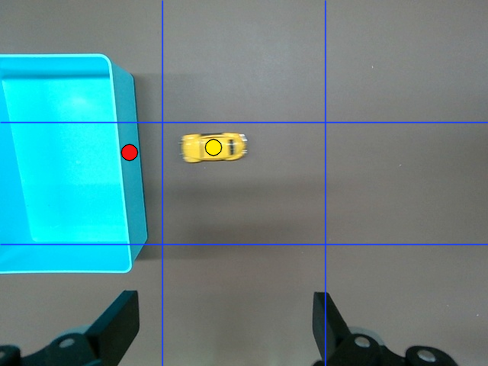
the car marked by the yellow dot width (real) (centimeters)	4
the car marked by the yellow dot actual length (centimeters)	11
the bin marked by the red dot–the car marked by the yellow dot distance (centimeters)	13
